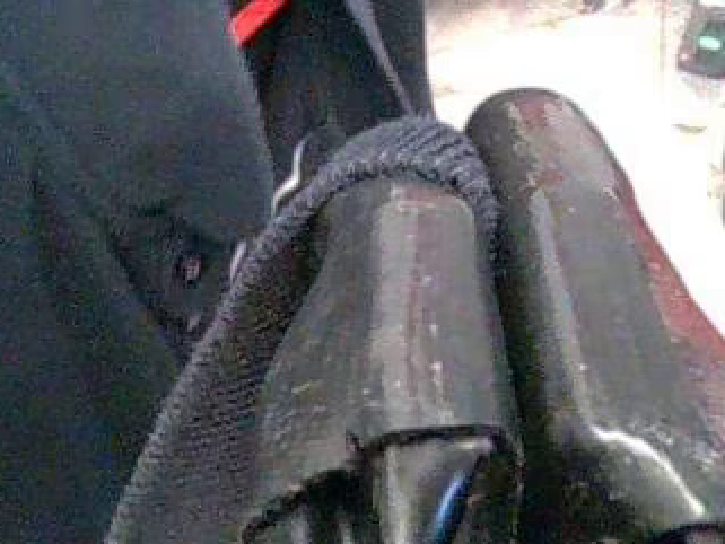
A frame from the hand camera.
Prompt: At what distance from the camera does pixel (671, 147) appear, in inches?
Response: About 45.8 inches.

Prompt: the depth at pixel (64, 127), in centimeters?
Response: About 16.5 centimeters.

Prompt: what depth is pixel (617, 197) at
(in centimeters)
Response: About 7.9 centimeters.

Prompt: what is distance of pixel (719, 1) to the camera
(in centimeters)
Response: About 121.5 centimeters.

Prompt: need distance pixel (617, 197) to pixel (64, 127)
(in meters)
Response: About 0.117 meters.

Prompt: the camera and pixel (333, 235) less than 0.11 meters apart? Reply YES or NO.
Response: YES.

